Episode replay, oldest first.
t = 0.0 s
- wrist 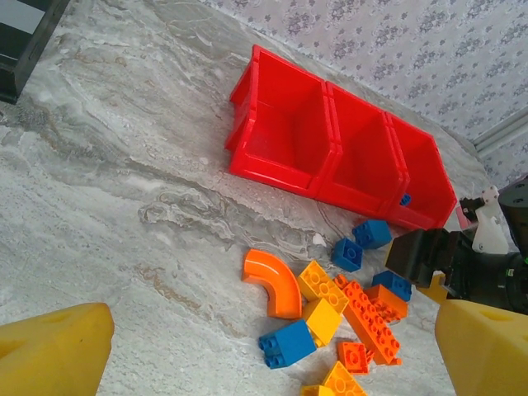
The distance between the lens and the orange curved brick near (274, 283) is thirty-four centimetres.
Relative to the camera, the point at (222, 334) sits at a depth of thirty-one centimetres.
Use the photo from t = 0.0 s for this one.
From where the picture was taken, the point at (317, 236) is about forty-three centimetres away.
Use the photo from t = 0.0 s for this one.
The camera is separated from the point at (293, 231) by forty-one centimetres.
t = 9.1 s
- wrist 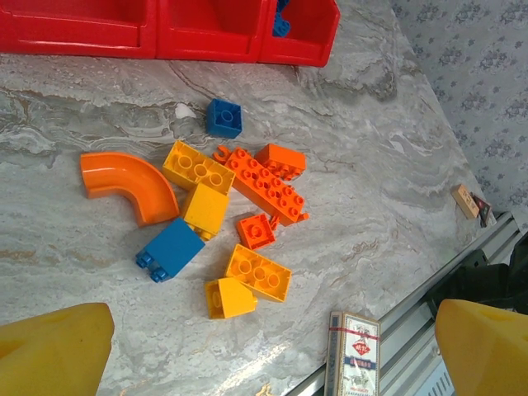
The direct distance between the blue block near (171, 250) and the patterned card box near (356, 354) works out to twenty-two centimetres.
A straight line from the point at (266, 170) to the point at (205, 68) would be fourteen centimetres long.
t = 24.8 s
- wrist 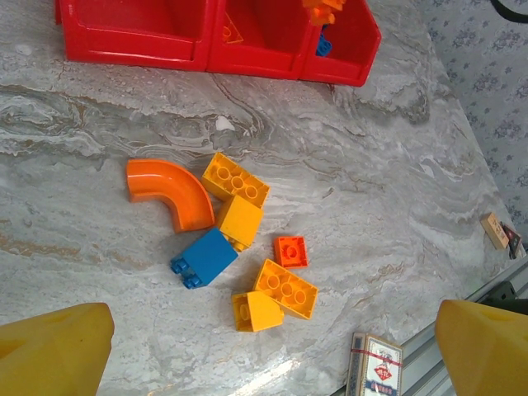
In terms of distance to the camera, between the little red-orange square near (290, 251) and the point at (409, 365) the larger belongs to the point at (409, 365).
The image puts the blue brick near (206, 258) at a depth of twenty-six centimetres.
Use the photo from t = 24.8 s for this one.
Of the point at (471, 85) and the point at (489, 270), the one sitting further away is the point at (471, 85).
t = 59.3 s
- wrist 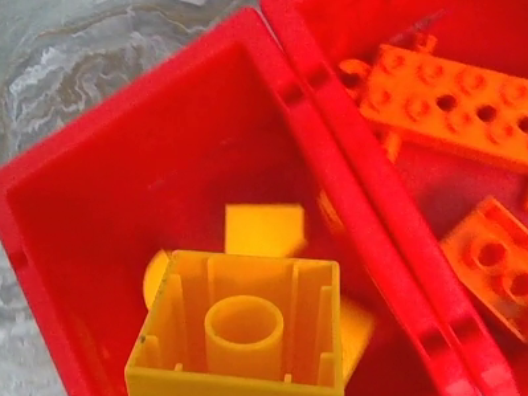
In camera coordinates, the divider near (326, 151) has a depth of seventeen centimetres.
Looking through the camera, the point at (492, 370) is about fifteen centimetres away.
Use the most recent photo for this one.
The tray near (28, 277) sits eighteen centimetres from the camera.
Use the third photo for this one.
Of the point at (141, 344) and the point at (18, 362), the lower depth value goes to the point at (18, 362).
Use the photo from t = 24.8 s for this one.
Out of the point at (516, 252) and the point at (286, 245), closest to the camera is the point at (286, 245).
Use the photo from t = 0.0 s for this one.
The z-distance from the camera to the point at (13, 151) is twenty-nine centimetres.
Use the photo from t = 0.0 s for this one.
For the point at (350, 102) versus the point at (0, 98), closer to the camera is the point at (0, 98).
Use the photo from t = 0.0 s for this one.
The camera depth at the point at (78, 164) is thirty-two centimetres.
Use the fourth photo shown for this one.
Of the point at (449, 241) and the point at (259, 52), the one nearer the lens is the point at (259, 52).
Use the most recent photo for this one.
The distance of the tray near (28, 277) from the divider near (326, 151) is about eleven centimetres.
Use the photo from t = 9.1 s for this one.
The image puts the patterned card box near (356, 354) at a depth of thirty-three centimetres.
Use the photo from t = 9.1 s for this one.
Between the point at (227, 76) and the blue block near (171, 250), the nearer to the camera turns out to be the blue block near (171, 250).
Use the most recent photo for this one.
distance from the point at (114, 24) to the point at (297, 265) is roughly twenty-three centimetres
